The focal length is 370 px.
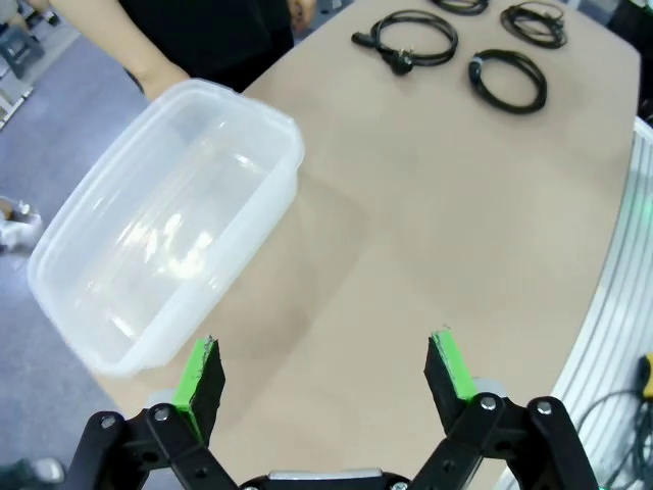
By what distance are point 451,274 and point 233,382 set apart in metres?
0.284

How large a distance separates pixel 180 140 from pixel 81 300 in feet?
0.841

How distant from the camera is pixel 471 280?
41.7 centimetres

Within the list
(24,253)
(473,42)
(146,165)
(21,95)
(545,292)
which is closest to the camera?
(545,292)

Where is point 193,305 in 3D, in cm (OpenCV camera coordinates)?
(-13.3, 5.5, 35.7)

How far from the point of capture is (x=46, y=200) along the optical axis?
161.7cm

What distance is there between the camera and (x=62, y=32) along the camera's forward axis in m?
2.264

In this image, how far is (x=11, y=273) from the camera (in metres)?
1.489

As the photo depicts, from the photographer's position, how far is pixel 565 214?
1.434 feet

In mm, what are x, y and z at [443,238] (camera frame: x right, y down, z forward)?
(145, -16, 438)

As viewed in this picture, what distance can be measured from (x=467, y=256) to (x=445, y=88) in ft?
0.920

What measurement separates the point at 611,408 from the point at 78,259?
862 mm

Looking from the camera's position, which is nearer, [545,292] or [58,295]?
[58,295]

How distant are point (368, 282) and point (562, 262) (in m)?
0.261

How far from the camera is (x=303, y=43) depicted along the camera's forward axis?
58.1cm

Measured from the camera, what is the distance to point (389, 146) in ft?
1.606

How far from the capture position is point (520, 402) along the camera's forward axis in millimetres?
361

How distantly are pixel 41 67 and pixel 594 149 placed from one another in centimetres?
347.3

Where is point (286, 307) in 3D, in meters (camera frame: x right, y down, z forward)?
(-0.044, 0.065, 0.423)

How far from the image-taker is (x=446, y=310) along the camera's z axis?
16.04 inches

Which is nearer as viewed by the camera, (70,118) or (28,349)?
(28,349)

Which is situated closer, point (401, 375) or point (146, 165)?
point (401, 375)

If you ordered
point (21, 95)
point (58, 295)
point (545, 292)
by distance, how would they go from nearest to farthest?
point (58, 295) < point (545, 292) < point (21, 95)
